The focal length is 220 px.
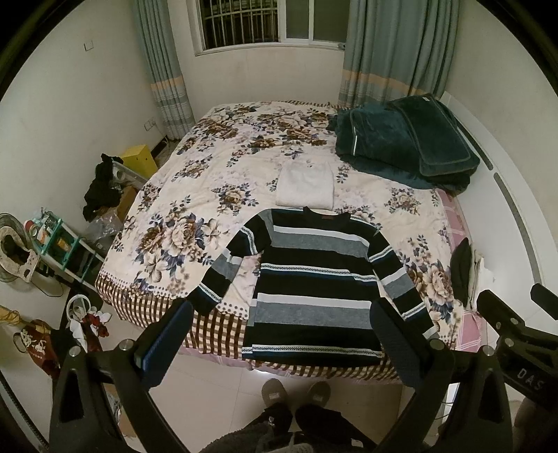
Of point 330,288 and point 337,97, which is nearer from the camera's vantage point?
point 330,288

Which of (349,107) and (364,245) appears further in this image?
(349,107)

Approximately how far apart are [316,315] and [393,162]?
665 millimetres

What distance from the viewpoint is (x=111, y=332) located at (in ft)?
2.516

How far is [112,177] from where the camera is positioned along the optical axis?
3.285ft

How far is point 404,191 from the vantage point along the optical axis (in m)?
0.750

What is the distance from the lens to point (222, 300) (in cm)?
53.3

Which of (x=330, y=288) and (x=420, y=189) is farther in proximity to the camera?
(x=420, y=189)

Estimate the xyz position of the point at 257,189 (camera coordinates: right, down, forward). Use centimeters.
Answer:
(-7.3, -16.0, 75.6)

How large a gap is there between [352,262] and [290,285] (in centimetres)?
19.1

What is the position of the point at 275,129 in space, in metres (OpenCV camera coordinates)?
(-0.013, -0.528, 0.993)

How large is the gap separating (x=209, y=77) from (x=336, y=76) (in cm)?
94.5

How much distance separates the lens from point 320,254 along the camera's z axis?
599 millimetres

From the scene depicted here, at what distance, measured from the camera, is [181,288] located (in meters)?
0.553

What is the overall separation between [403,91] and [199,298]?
5.219 ft

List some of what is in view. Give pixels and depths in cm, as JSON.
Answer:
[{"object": "dark green folded blanket", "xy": [400, 143], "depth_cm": 71.9}, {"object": "folded white garment", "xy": [306, 186], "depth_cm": 71.3}]

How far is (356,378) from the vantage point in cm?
45.9

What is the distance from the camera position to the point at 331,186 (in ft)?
2.321
